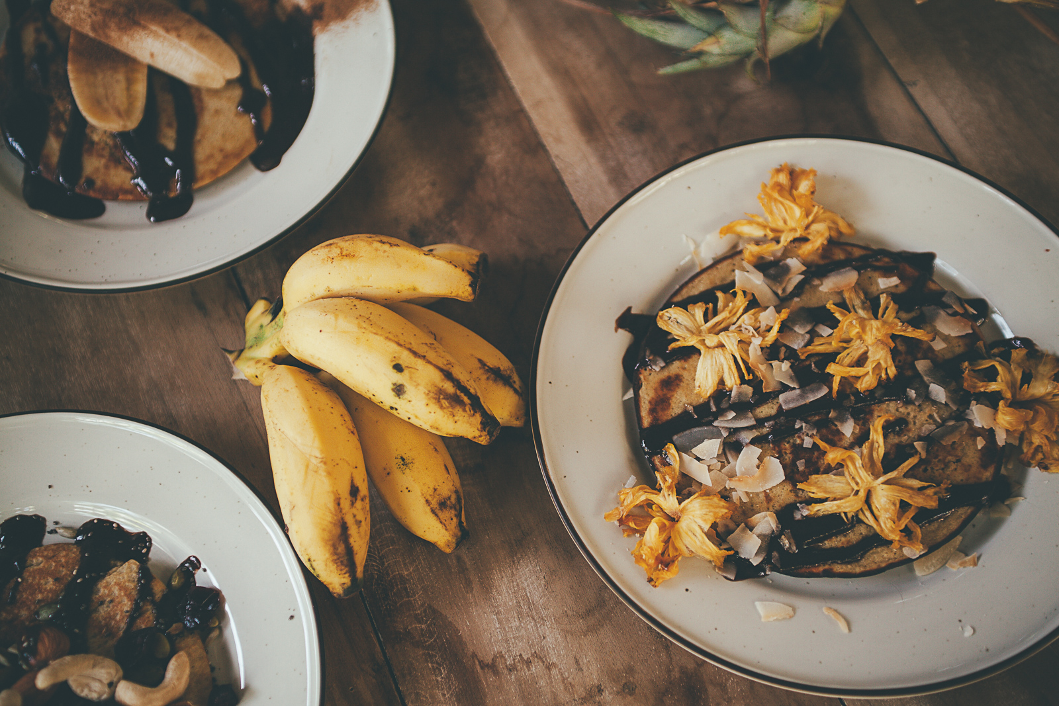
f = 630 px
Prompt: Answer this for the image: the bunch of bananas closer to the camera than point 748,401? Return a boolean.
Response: True

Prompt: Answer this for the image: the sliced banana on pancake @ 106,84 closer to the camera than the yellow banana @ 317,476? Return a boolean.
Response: False

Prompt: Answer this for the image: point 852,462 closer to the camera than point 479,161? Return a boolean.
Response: True

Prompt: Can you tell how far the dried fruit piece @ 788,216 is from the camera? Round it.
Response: 31 cm

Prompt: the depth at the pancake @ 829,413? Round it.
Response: 31 cm

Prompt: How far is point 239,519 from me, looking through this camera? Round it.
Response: 31 cm

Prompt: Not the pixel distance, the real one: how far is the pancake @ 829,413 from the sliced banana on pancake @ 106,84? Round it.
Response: 42 cm

